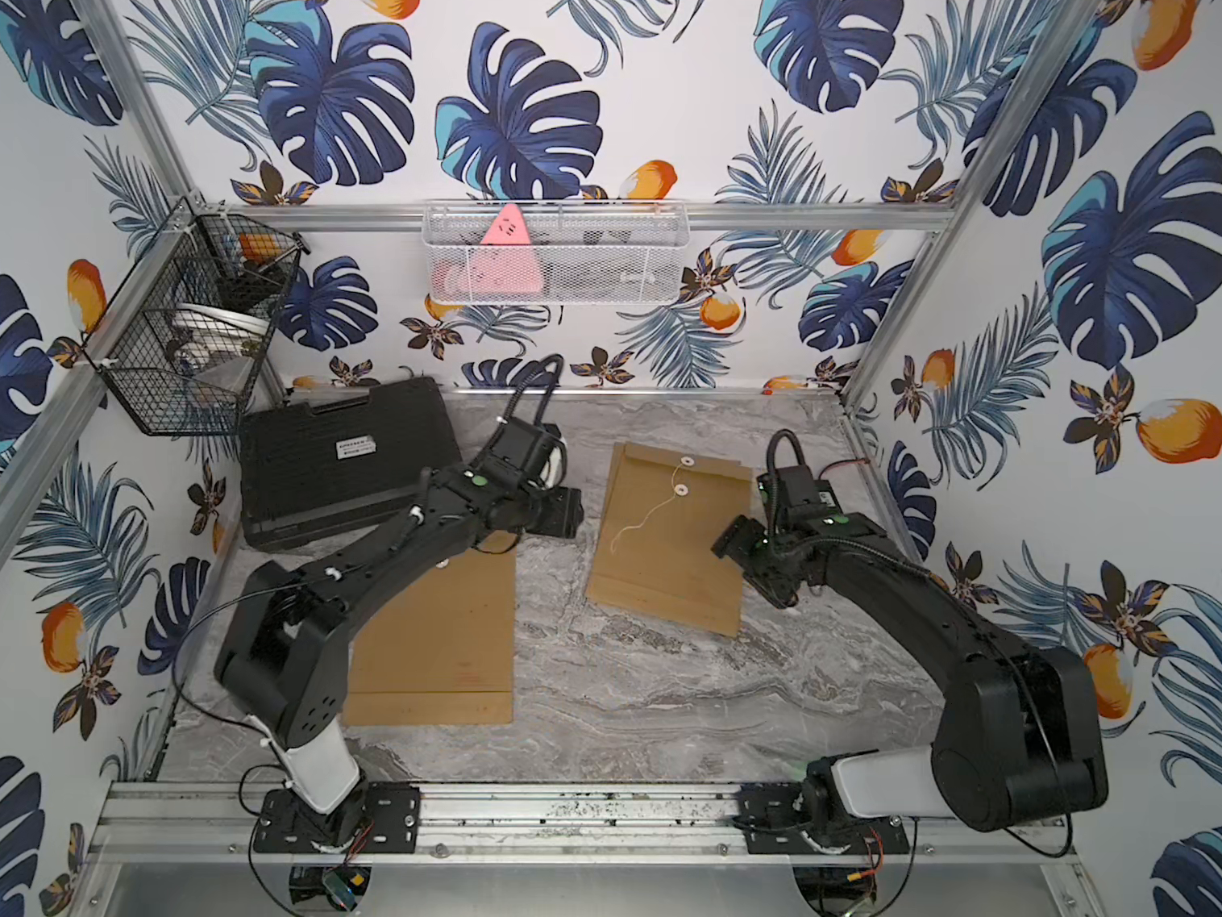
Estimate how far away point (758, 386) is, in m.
1.294
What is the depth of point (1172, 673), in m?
0.626
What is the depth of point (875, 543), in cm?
60.5
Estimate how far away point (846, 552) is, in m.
0.595
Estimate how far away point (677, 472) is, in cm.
109.3
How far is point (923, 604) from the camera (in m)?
0.518
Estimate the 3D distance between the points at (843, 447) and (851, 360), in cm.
19.7
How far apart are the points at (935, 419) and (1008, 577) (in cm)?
28.9
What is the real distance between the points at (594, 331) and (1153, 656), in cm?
88.5
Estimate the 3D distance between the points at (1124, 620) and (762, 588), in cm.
38.1
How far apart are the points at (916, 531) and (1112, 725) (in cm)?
42.2
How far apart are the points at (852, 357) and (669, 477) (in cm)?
48.6
